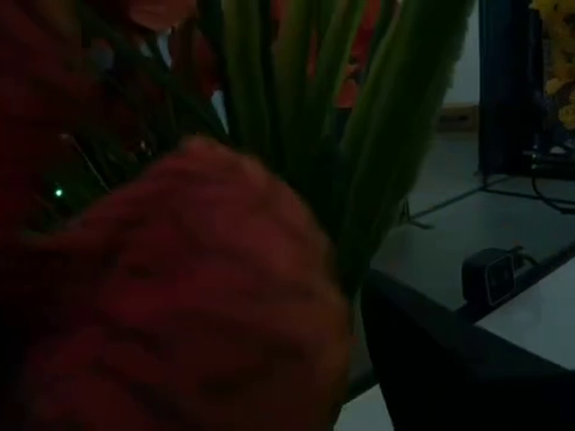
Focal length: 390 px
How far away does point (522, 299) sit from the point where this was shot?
Close to 40 cm.
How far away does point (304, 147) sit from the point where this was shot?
Close to 10 cm.
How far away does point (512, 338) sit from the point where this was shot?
Close to 35 cm.
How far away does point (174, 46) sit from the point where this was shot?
Close to 11 cm.
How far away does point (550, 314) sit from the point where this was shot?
Close to 37 cm.
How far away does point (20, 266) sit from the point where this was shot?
Close to 7 cm.
